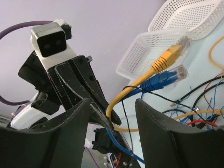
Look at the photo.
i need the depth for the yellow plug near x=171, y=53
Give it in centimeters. The depth is 11.8 centimeters.
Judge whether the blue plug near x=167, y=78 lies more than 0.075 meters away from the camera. Yes.
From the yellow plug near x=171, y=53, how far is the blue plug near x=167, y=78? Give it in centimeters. Straight line: 2.2 centimeters.
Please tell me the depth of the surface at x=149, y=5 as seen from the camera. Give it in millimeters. It's roughly 748 millimeters from the lens.
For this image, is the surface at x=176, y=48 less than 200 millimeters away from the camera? Yes.
